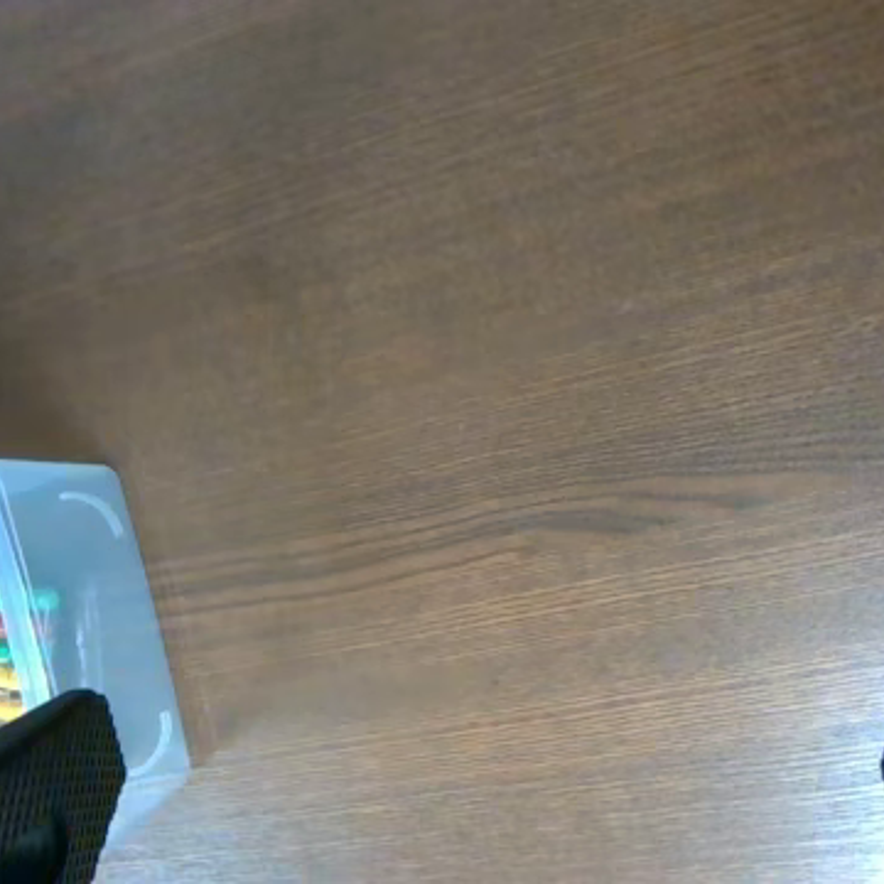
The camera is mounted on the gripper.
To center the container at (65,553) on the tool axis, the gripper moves 18 cm to the left and 11 cm down.
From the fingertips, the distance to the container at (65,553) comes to 30 cm.
